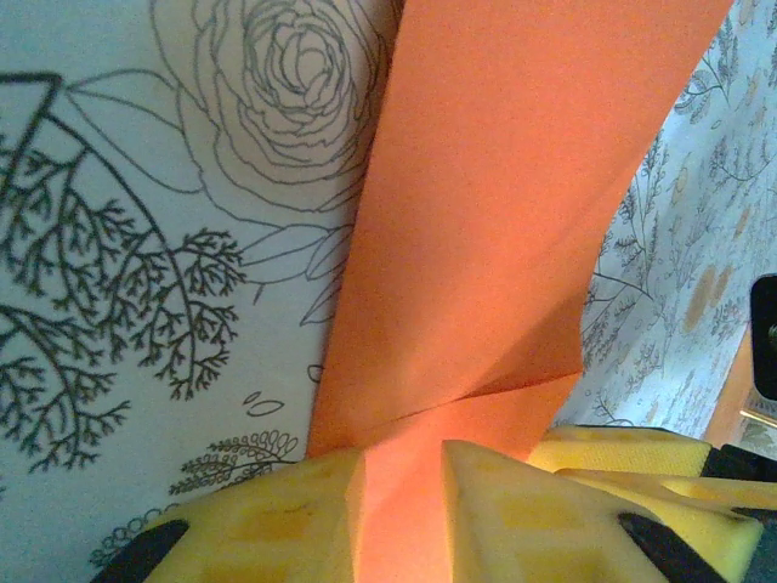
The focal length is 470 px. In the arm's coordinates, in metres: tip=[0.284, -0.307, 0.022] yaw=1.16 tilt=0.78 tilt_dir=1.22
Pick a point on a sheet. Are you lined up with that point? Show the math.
Sheet: at (510, 219)
Where the gripper would land if lowered straight down: (383, 452)
Offset right in the image ≈ 0.036 m
Offset up in the image ≈ 0.043 m
Image right, in the arm's axes = (cos(yaw), sin(yaw)) = (cos(1.16), sin(1.16)) = (0.399, 0.917)
Image up, in the arm's axes = (-sin(yaw), cos(yaw)) = (-0.917, 0.399)
Move = offset right × image right + offset up × image up = 0.036 × (0.399, 0.917) + 0.043 × (-0.917, 0.399) = (-0.025, 0.050) m
Target = tip + move = (0.284, -0.307) + (-0.025, 0.050) = (0.259, -0.257) m
Length of the move = √((-0.025)² + 0.050²) = 0.056 m
Lined up (within 0.02 m)? 0.056 ≥ 0.02, so no
